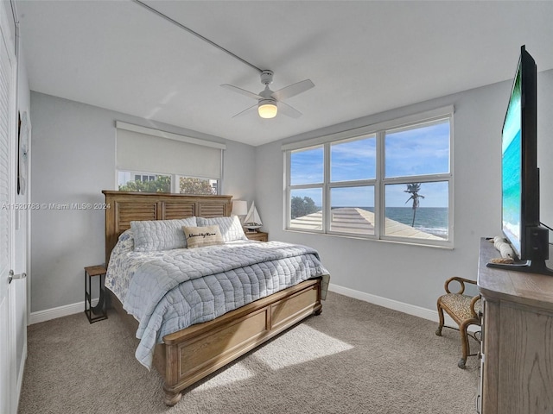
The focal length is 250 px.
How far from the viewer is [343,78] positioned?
2438 millimetres

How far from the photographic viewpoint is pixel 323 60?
2.15 m

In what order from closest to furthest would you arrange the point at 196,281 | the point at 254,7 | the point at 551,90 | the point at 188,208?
the point at 254,7 < the point at 196,281 < the point at 551,90 < the point at 188,208

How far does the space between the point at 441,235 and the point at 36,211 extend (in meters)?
4.58

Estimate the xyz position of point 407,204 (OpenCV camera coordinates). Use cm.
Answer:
(166, -3, 318)

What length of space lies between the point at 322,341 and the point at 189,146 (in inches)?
134

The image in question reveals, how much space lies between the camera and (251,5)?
1.57 meters

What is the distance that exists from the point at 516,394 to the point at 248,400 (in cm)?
154

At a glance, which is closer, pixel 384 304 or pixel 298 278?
pixel 298 278

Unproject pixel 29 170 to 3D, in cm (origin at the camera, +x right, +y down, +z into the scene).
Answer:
(-261, -39, 265)

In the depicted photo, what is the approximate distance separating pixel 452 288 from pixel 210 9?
11.2 ft

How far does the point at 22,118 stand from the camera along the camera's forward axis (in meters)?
1.98

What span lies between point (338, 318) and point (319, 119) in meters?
2.64

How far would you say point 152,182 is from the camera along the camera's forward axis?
3.73 metres

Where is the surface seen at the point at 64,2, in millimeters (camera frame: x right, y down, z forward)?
(-1324, -1281, 1566)

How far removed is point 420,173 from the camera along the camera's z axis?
3070 millimetres

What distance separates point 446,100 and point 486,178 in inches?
38.1

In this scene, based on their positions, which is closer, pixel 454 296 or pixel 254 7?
pixel 254 7

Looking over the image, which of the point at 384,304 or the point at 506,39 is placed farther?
the point at 384,304

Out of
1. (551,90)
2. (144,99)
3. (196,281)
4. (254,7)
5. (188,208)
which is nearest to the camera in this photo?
(254,7)

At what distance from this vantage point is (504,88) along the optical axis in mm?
2447

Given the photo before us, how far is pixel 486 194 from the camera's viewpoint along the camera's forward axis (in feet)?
8.39

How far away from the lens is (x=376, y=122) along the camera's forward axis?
132 inches
